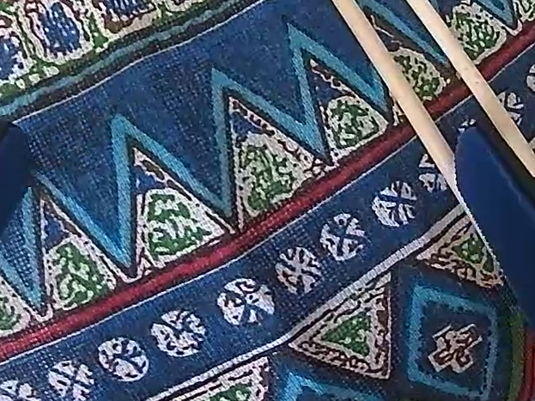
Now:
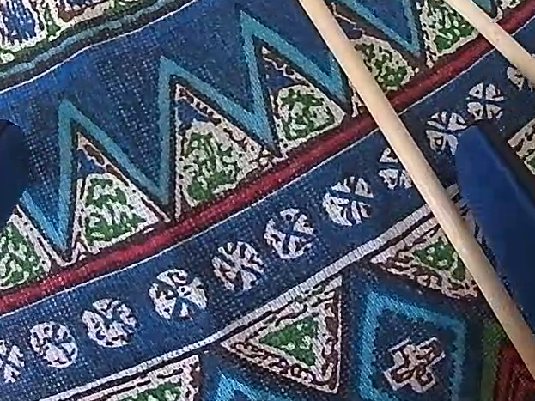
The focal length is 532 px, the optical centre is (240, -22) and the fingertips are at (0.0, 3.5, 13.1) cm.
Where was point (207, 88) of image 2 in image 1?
[259, 101]
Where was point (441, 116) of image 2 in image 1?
[470, 123]
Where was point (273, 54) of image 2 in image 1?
[320, 66]
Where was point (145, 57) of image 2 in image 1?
[197, 69]
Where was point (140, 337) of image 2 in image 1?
[210, 344]
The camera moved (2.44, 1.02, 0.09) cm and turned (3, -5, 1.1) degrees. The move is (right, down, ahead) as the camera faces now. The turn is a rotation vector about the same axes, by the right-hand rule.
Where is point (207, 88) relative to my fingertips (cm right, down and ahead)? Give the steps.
In image 1: (259, 101)
Lens distortion: small
Without the rotation = (259, 101) rotated by (-3, 5, -1.1) degrees = (309, 131)
Shift in x = 309 - 207 = 102 px
Pixels from centre = 309 - 240 = 69 px
Depth = (focal length * move right - pixels from centre * move ahead) / shift = (532 * 2.44 - 69 * 0.09) / 102 = (1298.08 - 6.21) / 102 = 1291.87 / 102 = 12.7 cm
Right of the camera = (x - centre x) * depth / focal length = (207 - 240) * 12.7 / 532 = -0.8 cm
Down from the camera = (y - centre y) * depth / focal length = (88 - (-22)) * 12.7 / 532 = 2.6 cm
Offset = (right, down, depth) - fingertips = (-0.8, 2.6, 12.7) - (0.0, 3.5, 13.1) = (-0.8, -0.9, -0.4) cm
Would the fingertips close on that exact spot? yes
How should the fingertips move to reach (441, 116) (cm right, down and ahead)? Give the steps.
In image 1: (470, 123)
Lens distortion: too large to triangulate
Depth by eye ≈ 11.9 cm
Right of the camera ≈ 4.9 cm
Down from the camera ≈ 3.3 cm
Offset = (right, down, depth) - fingertips = (4.9, 3.3, 11.9) - (0.0, 3.5, 13.1) = (4.9, -0.2, -1.2) cm
Would the fingertips close on that exact spot? maybe
